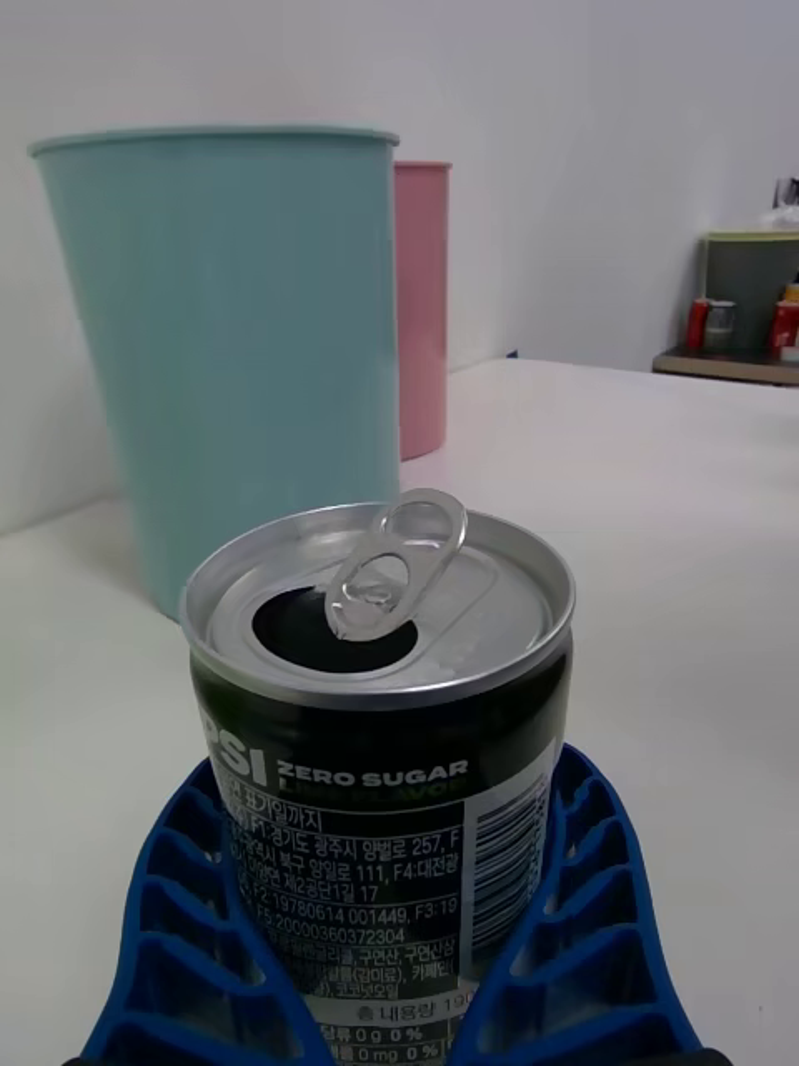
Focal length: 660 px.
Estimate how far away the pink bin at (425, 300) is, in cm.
49.8
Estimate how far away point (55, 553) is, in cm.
43.0
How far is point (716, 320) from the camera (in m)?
1.40
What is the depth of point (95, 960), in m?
0.19
